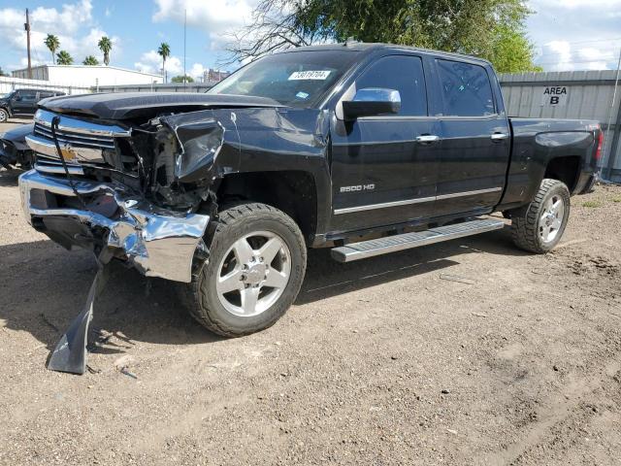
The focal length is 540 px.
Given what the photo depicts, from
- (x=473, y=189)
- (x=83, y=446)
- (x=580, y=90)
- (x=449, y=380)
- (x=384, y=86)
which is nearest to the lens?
(x=83, y=446)

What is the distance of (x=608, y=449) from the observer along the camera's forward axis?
262cm

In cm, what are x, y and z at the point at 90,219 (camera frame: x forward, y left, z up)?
(325, 134, 8)

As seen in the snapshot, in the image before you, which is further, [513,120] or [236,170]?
[513,120]

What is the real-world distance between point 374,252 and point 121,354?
1902 mm

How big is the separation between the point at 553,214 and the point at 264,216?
418 centimetres

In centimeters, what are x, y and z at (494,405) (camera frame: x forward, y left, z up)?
(294, -101, -95)

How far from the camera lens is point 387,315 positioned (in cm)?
412

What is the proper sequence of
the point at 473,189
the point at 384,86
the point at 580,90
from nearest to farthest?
the point at 384,86, the point at 473,189, the point at 580,90

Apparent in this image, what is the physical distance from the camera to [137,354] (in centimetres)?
328

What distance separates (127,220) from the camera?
305cm

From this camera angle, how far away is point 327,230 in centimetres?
398

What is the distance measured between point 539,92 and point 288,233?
11343mm

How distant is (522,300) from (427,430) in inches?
92.2

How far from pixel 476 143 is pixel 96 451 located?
3998mm

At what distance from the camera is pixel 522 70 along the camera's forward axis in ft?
104

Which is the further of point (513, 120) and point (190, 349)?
point (513, 120)

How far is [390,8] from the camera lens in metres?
13.9

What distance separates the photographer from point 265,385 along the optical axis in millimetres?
3012

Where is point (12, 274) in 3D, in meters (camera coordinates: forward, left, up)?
(4.49, 2.50, -0.35)

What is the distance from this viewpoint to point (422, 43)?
14.4 m

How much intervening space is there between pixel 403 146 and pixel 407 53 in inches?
33.2

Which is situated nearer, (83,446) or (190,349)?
(83,446)
